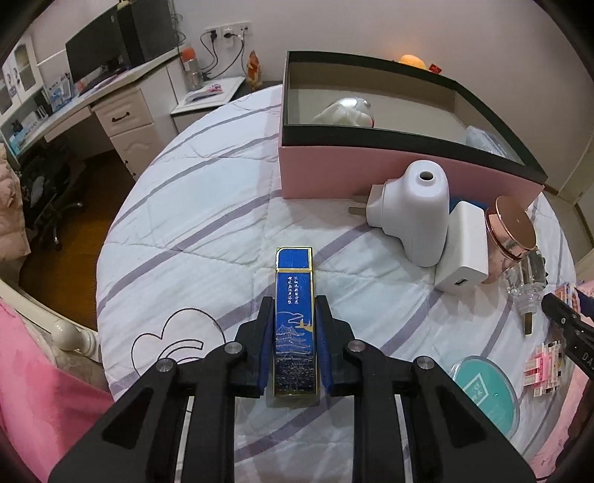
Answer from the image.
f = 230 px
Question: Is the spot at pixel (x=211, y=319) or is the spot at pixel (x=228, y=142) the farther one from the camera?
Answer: the spot at pixel (x=228, y=142)

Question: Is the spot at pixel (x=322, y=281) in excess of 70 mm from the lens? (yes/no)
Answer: yes

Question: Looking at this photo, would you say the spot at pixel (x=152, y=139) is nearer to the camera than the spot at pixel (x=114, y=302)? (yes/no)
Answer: no

